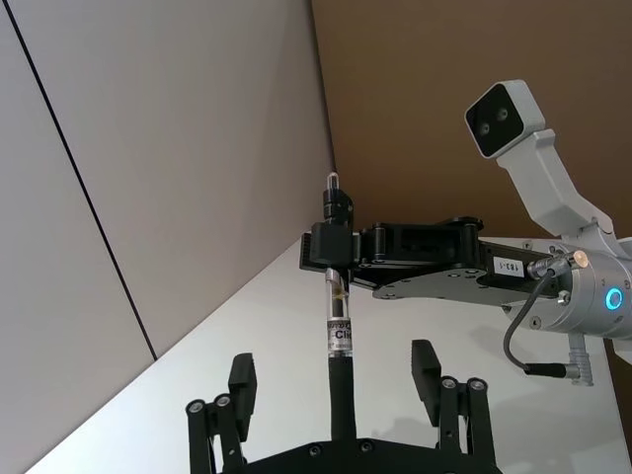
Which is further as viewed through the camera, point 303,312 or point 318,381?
point 303,312

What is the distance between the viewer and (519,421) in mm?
347

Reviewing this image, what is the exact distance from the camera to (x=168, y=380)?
472 mm

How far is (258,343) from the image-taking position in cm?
51.5

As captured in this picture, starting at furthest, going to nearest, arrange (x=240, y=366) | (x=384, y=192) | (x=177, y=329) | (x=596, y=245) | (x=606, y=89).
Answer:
(x=384, y=192) > (x=606, y=89) > (x=177, y=329) > (x=596, y=245) > (x=240, y=366)

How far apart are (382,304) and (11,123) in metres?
0.475

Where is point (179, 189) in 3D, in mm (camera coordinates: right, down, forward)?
(-192, -59, 537)

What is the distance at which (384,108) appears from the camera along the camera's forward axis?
78.8 cm

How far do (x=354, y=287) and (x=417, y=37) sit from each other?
468mm

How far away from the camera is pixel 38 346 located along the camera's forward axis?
1.275 ft

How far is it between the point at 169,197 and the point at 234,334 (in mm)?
207

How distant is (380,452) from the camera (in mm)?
127

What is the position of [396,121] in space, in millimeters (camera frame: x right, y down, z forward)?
(159, -223, 789)

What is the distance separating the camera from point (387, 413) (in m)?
0.379

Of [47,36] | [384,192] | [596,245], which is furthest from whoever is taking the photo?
[384,192]

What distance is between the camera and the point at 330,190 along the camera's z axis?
208mm

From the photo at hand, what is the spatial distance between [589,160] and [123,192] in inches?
28.44

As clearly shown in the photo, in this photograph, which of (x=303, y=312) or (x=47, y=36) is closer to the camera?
(x=47, y=36)

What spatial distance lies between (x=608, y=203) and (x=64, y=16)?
0.828m

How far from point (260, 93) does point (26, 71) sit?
364 mm

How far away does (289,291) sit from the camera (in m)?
0.627

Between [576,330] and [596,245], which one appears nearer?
[576,330]

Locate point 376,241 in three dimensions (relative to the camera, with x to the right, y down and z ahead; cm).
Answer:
(2.8, 0.5, 18.6)
